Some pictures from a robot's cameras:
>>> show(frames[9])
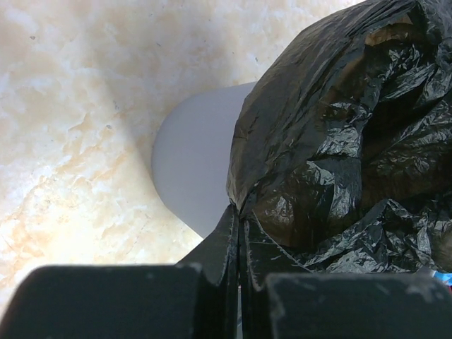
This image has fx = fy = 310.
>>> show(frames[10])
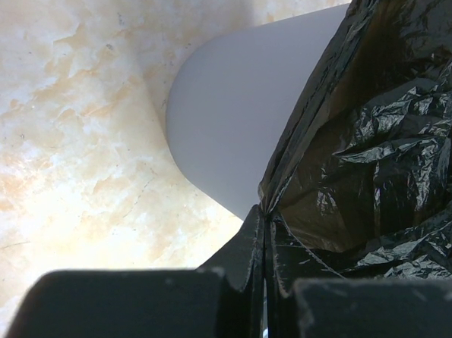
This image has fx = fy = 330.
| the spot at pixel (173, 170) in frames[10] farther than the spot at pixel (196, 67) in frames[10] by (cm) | 5.5 |
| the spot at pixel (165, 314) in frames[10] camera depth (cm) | 3.3 |
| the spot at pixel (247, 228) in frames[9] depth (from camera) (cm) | 11.1 |
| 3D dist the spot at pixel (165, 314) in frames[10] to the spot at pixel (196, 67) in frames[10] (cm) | 29.7 |
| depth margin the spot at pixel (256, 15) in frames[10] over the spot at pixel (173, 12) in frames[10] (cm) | 5.2 |
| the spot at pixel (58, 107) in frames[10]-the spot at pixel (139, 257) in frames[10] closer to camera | spot at pixel (58, 107) in frames[10] |
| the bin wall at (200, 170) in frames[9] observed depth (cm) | 31.4 |
